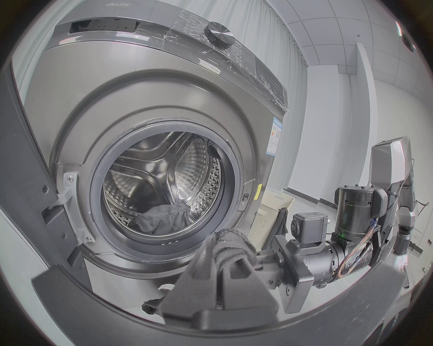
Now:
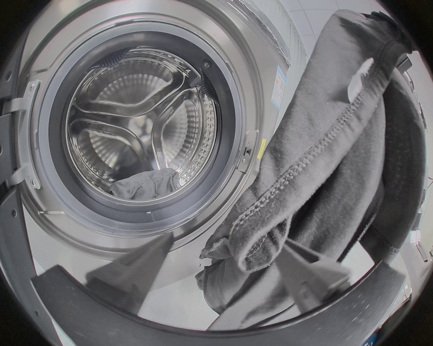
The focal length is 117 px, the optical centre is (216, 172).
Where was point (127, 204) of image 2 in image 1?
[154, 239]
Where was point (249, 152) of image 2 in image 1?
[247, 196]
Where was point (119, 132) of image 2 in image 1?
[138, 173]
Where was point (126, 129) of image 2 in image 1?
[145, 171]
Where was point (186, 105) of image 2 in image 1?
[194, 143]
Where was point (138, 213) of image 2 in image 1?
[163, 245]
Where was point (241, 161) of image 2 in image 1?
[240, 204]
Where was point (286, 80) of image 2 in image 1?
[282, 126]
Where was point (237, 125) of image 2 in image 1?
[236, 183]
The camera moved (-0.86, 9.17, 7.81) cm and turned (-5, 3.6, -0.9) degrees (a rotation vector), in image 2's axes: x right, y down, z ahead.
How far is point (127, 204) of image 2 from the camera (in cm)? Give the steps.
Match in image 1: (154, 239)
Lens distortion: too large to triangulate
Depth ≈ 19.5 cm
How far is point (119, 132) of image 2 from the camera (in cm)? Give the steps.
Match in image 1: (138, 173)
Lens distortion: too large to triangulate
Depth ≈ 29.5 cm
